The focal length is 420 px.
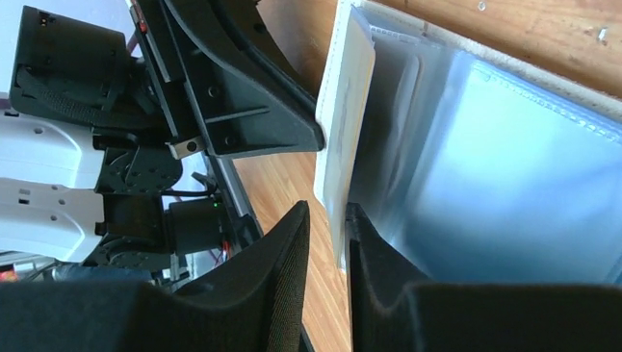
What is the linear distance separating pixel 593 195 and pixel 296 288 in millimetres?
75

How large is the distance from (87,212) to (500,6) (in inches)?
15.84

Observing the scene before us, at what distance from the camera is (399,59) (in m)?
0.153

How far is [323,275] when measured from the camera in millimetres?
265

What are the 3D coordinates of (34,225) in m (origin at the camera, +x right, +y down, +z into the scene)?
(-0.240, 0.043, 0.380)

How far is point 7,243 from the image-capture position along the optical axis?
0.385 meters

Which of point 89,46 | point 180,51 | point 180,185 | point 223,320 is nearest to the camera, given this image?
point 223,320

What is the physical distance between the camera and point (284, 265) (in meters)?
0.089

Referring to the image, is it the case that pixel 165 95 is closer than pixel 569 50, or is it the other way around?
pixel 569 50

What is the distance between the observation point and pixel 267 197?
366mm

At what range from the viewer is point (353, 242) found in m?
0.103

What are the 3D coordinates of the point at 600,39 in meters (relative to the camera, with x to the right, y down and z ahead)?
(0.067, -0.032, 0.089)

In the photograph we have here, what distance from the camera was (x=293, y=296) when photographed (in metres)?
0.098

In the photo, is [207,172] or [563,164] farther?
[207,172]

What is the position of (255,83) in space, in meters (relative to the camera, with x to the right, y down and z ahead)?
(-0.027, -0.047, 0.210)

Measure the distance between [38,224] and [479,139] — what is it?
1.280 feet

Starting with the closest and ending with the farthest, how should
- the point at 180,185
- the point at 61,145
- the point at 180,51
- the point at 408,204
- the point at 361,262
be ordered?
the point at 361,262
the point at 408,204
the point at 180,51
the point at 61,145
the point at 180,185

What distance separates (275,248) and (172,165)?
27.8cm

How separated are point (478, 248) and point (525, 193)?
0.088 ft

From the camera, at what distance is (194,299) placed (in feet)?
0.228

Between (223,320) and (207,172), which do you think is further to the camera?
(207,172)

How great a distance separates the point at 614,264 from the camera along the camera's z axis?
0.295 feet
